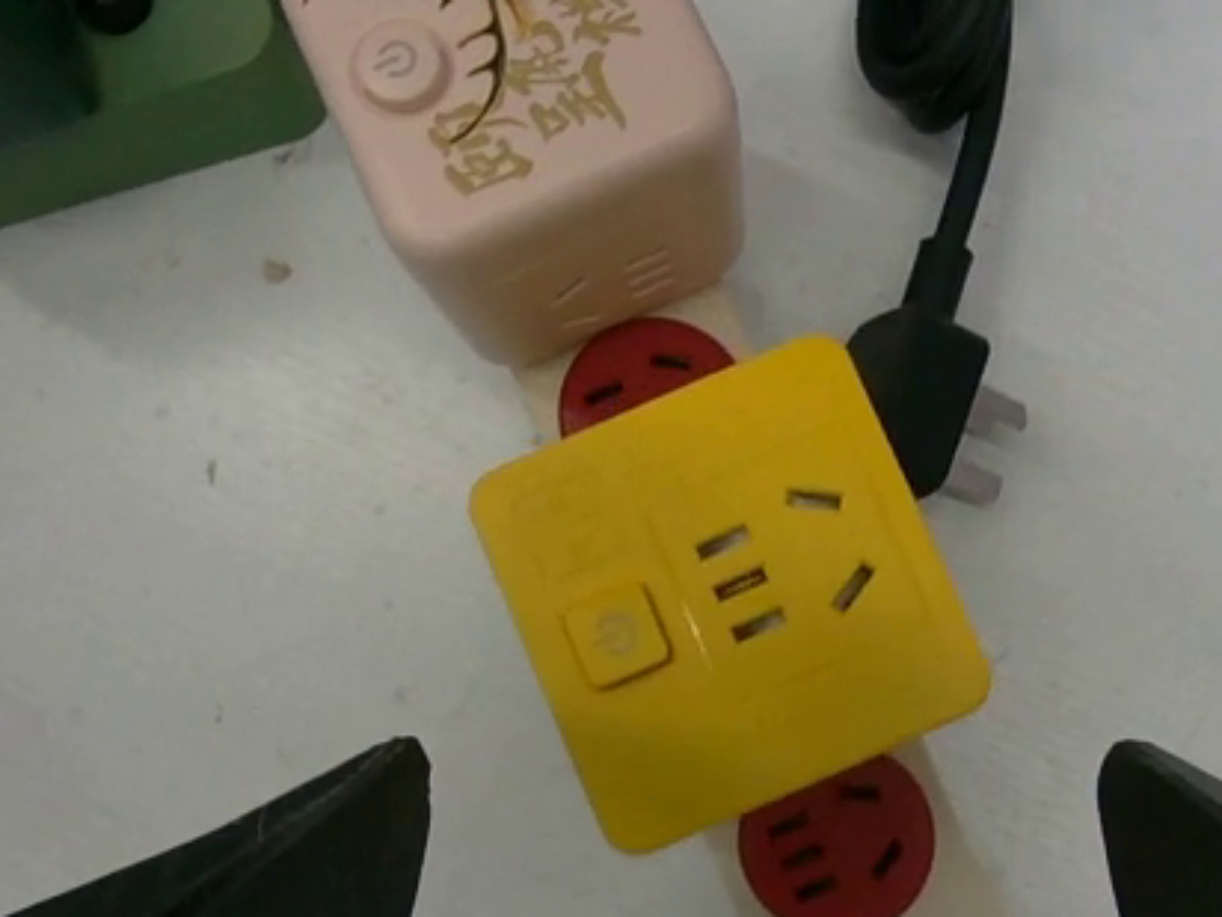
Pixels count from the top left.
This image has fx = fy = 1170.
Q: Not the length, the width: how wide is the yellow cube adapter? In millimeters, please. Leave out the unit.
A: 57
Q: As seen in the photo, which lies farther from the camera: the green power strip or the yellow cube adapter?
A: green power strip
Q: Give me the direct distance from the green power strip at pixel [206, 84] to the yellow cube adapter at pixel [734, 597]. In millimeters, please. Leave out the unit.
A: 170
